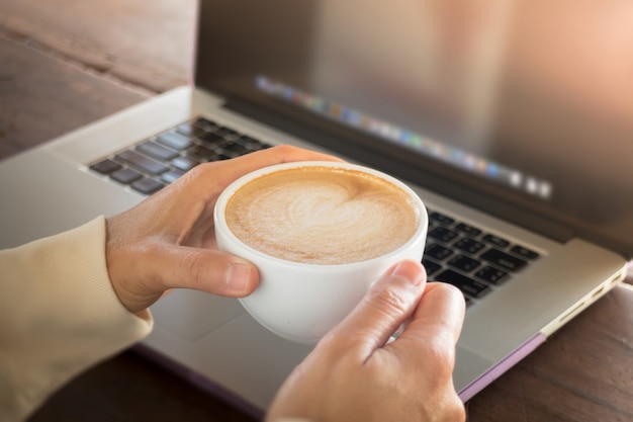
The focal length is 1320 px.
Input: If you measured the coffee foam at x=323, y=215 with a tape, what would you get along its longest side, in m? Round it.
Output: Maybe 0.09 m.
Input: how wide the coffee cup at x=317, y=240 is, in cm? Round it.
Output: 9 cm or so.
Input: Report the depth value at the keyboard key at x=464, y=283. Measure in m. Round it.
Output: That's 0.72 m.
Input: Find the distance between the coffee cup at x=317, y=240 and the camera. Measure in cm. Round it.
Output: Its depth is about 60 cm.
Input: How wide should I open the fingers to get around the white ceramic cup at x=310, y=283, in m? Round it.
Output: Just about 0.08 m.
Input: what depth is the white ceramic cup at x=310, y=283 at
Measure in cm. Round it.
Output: Somewhere near 57 cm.
